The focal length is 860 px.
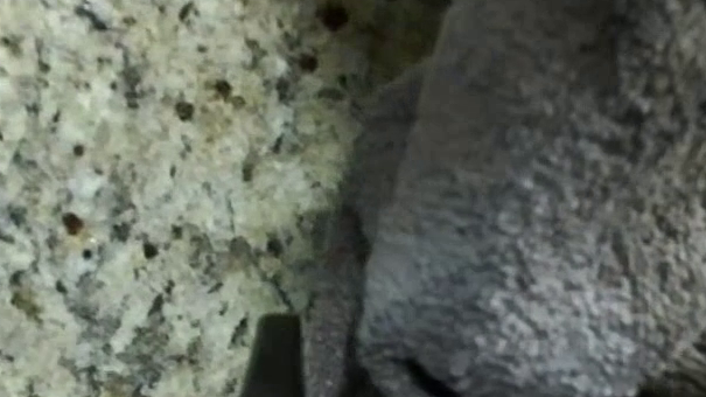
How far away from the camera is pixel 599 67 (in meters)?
0.14

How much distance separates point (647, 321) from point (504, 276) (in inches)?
1.12

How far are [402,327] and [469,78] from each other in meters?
0.04

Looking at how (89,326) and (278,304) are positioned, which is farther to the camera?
(278,304)

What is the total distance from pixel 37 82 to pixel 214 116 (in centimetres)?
4.4

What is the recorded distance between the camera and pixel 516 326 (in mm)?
139

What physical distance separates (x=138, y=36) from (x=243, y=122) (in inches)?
1.37

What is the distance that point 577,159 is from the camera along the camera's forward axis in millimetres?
139

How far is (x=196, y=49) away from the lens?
0.23 metres

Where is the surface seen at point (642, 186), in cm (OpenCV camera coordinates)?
(4.9, -0.2, 14.3)

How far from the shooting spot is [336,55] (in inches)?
9.68

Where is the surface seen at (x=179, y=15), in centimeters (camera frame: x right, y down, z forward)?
(-4.5, -4.7, 22.7)

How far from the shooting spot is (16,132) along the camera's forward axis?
0.708 feet

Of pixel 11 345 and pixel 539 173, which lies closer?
pixel 539 173

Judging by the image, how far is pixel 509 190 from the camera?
0.460ft

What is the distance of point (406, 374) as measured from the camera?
15.2cm

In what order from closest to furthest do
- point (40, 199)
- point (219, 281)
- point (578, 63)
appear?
point (578, 63)
point (40, 199)
point (219, 281)

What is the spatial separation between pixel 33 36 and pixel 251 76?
0.06m

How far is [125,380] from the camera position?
9.24 inches

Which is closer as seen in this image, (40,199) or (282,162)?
(40,199)

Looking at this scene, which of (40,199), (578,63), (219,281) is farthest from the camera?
(219,281)

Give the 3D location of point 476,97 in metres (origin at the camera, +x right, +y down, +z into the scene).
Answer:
(0.021, -0.017, 0.146)
